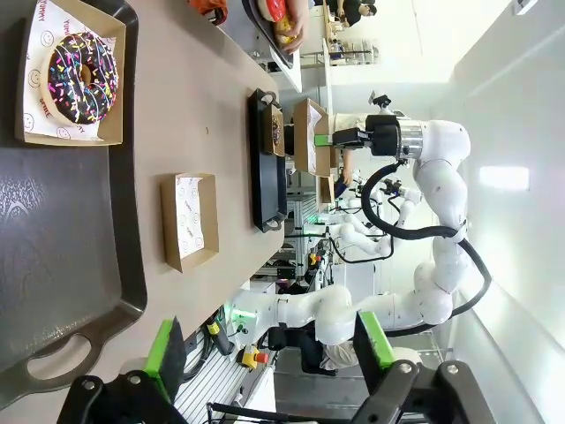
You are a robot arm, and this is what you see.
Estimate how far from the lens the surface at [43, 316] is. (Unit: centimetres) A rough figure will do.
roughly 24 cm
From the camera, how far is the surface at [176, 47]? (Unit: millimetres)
roughly 480 mm
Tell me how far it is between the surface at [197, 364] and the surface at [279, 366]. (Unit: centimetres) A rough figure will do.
roughly 352 cm
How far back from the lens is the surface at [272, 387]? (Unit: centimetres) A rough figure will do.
roughly 132 cm
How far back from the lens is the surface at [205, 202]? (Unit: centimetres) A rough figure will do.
roughly 57 cm
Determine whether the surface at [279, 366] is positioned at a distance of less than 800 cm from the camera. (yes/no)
yes
